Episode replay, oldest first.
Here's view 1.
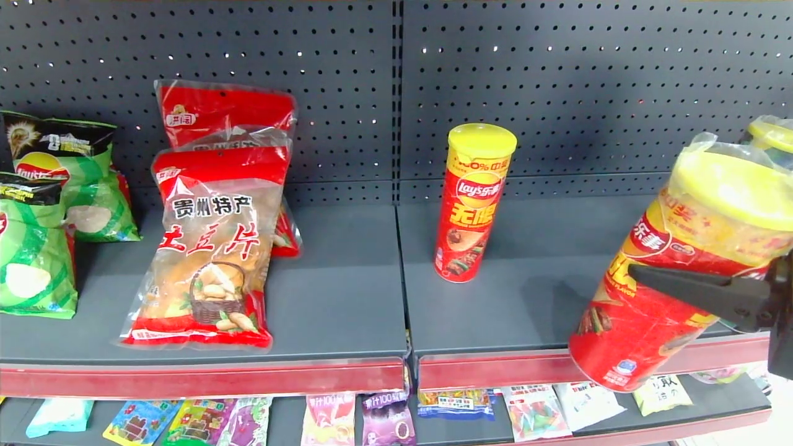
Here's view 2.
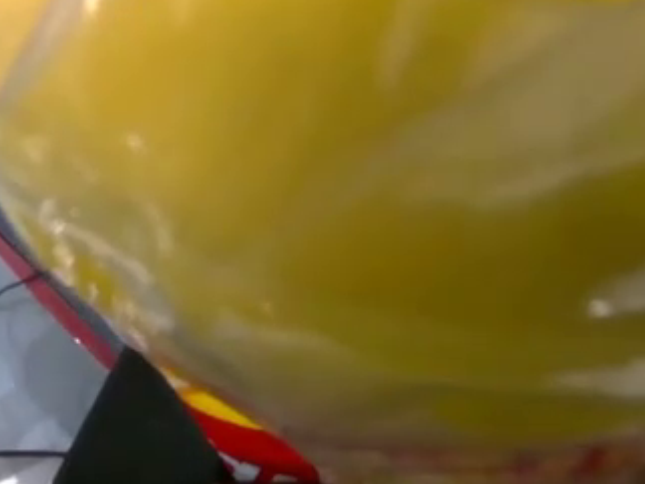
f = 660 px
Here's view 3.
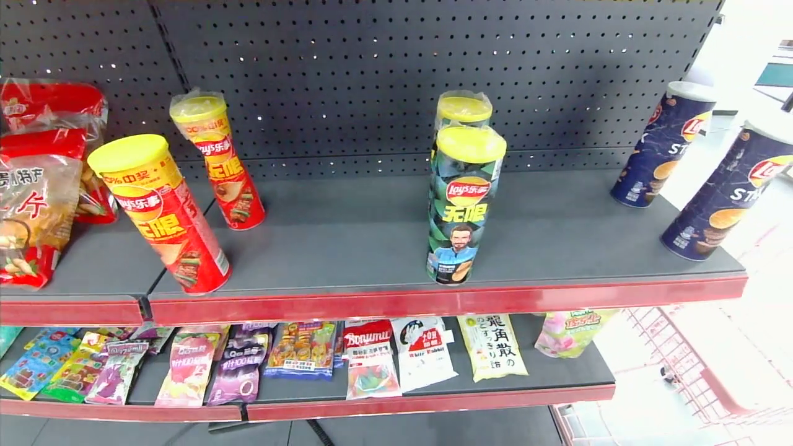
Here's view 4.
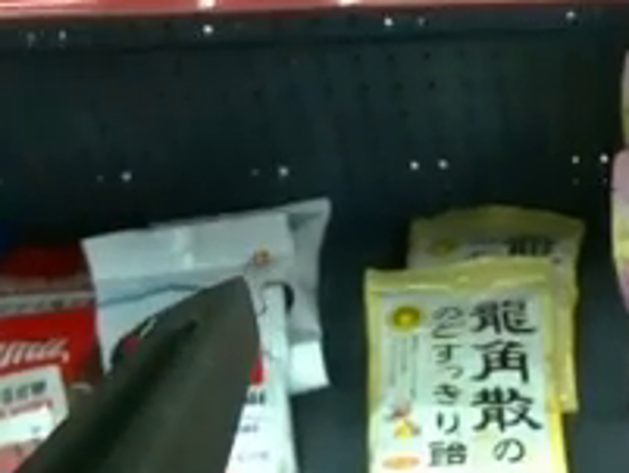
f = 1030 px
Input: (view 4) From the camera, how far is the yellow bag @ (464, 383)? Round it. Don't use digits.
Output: sixty-seven centimetres
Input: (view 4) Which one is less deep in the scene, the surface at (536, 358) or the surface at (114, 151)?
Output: the surface at (536, 358)
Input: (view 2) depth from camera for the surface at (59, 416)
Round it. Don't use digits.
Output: one hundred sixteen centimetres
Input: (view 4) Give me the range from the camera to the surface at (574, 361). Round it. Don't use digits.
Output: sixty-nine centimetres
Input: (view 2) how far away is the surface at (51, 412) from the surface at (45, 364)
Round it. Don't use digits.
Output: nine centimetres
